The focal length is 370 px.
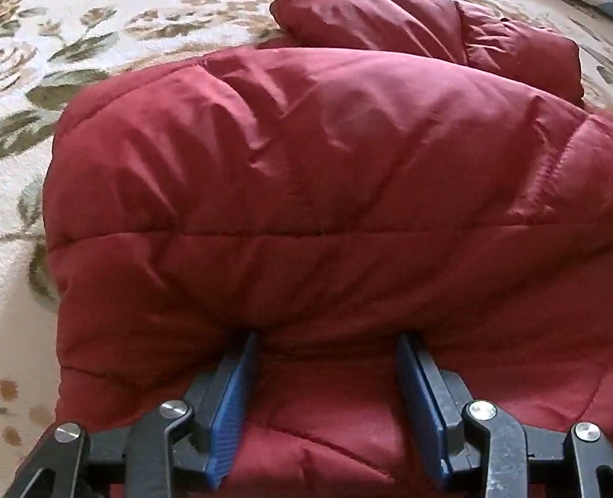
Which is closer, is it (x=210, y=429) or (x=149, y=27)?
(x=210, y=429)

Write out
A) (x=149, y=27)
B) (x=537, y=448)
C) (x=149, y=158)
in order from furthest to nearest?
1. (x=149, y=27)
2. (x=149, y=158)
3. (x=537, y=448)

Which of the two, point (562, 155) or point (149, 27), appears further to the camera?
point (149, 27)

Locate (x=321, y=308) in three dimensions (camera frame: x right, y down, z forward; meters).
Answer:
(0.004, 0.017, 0.104)

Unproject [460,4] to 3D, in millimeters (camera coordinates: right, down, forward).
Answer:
(118, -191, 226)

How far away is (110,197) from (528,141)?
0.428ft

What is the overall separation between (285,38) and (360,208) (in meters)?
0.165

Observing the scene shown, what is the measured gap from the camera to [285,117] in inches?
3.85

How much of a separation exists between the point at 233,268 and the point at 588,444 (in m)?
0.099

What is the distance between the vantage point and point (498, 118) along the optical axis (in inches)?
4.04

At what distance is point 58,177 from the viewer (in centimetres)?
9.5

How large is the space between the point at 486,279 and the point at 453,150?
0.040 meters

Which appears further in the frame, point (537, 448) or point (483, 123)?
point (483, 123)

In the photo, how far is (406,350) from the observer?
0.103 m

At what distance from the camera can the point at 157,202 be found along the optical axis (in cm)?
9.2

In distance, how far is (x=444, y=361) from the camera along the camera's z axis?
0.109m

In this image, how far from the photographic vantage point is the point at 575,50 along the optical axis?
8.83 inches

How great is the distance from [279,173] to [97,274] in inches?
2.27

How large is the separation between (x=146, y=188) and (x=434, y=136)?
0.266 feet

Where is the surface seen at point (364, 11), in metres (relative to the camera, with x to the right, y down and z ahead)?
(0.034, -0.146, 0.193)

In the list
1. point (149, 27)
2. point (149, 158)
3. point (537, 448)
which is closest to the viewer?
point (537, 448)

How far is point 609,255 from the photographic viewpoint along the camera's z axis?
0.111m

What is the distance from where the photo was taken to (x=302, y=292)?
10.1cm
